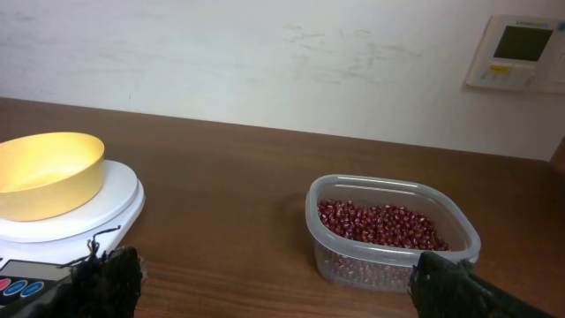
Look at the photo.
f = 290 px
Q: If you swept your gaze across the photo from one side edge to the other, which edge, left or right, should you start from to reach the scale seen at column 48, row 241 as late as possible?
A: right
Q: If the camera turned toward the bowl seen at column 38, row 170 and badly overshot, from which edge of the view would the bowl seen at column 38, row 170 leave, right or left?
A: right
